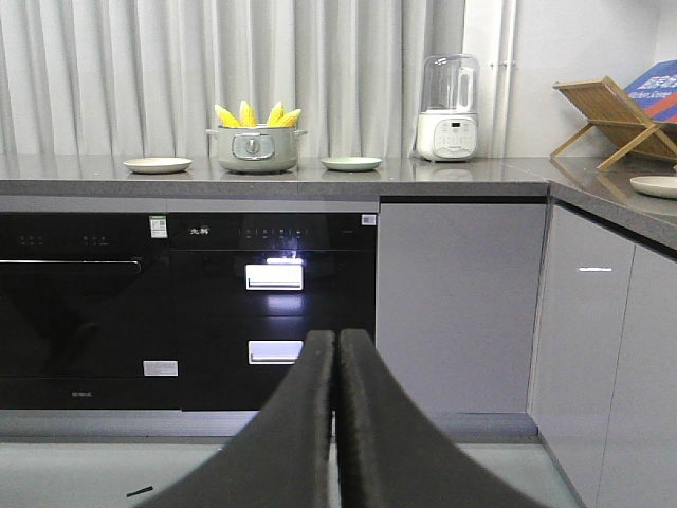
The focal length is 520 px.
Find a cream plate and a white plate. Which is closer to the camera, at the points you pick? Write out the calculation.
Cream plate: pixel (654, 185), depth ~ 114.3 cm
White plate: pixel (151, 164), depth ~ 164.7 cm
Depths: 114.3 < 164.7
Closer to the camera: cream plate
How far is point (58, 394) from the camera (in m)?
1.609
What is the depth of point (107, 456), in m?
1.585
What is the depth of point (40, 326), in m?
1.542
